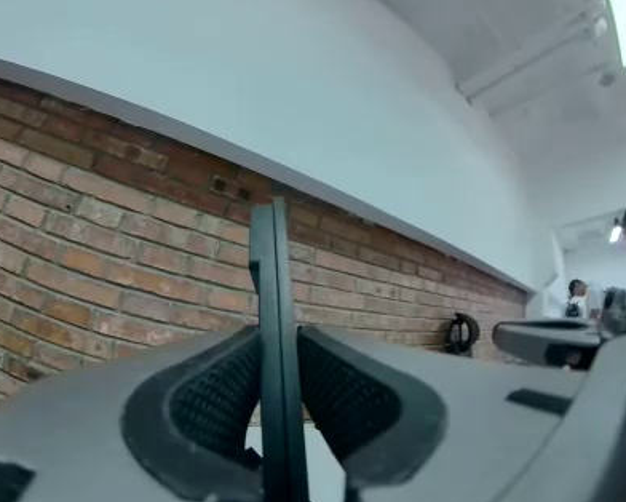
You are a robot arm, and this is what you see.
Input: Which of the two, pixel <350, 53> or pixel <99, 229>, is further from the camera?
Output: pixel <350, 53>
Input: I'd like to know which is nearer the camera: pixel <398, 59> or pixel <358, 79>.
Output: pixel <358, 79>
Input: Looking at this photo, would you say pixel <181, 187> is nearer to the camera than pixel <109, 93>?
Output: no
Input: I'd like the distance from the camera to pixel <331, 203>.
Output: roughly 811mm
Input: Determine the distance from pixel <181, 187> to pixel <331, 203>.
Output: roughly 484mm
